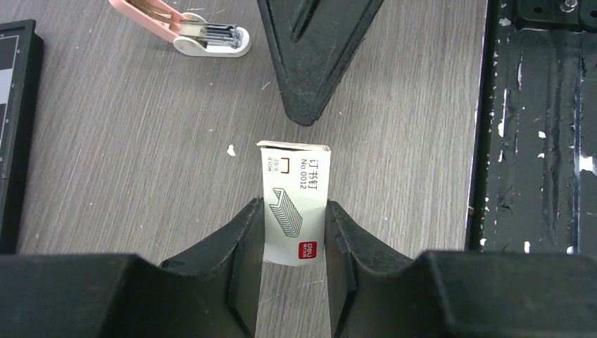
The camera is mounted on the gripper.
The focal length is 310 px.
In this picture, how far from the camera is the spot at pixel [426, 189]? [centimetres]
23.0 cm.
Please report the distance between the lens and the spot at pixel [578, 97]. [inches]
9.0 in.
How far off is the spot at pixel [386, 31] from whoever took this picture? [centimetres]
26.5 cm.
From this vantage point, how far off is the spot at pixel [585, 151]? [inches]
8.6 in.
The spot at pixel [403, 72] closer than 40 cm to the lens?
Yes.
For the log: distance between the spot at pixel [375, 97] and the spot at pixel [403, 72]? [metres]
0.033 m.
